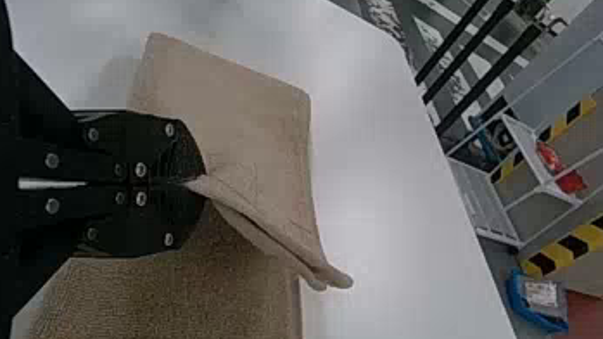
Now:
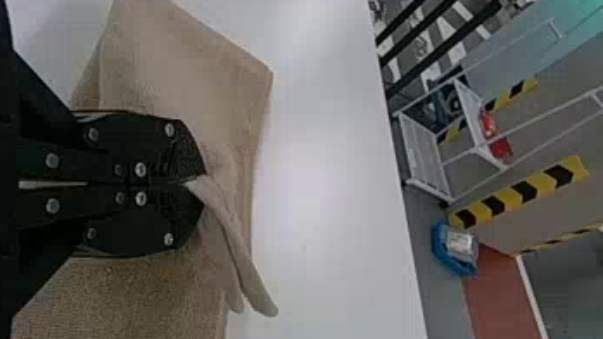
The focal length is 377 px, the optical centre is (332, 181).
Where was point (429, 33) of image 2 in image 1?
[462, 73]
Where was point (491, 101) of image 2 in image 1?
[545, 130]
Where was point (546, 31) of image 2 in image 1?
[597, 49]
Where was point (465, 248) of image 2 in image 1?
[550, 300]
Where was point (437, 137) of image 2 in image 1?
[491, 176]
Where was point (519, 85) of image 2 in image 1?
[575, 108]
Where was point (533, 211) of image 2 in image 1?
out of view
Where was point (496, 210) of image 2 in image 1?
[578, 251]
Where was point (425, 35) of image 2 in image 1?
[459, 74]
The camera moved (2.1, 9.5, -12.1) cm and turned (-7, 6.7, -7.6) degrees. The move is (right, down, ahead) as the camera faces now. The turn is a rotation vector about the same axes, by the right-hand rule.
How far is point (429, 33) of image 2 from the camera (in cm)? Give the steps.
In image 1: (462, 73)
Lens distortion: small
Without the rotation = (462, 73) rotated by (7, -6.7, 7.6) degrees = (435, 42)
Parallax in y = 42 - 33 = 9 px, too small to triangulate
Depth by eye ~ 401.2 cm
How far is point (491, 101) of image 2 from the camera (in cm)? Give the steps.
In image 1: (545, 130)
Lens distortion: small
Without the rotation = (545, 130) rotated by (7, -6.7, 7.6) degrees = (501, 112)
Parallax in y = 112 - 101 = 11 px
Pixels from centre = 112 - 181 = -69 px
Depth = (focal length * move down - pixels from centre * move ahead) / parallax = (377 * 9.5 - (-69) * (-12.1)) / 11 = (3581.5 - 834.9) / 11 = 2746.6 / 11 = 249.7 cm
